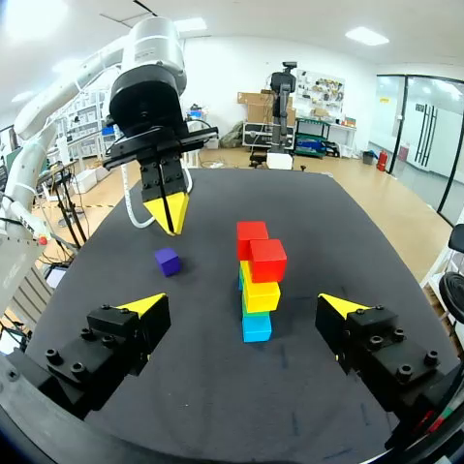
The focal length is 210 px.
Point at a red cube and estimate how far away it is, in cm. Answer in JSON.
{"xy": [268, 259], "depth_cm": 17.9}
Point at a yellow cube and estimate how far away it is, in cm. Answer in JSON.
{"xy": [262, 295], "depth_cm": 18.2}
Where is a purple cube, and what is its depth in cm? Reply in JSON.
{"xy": [168, 259], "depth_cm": 28.9}
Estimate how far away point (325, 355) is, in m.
0.202
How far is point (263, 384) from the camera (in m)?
0.175
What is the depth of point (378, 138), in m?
3.742
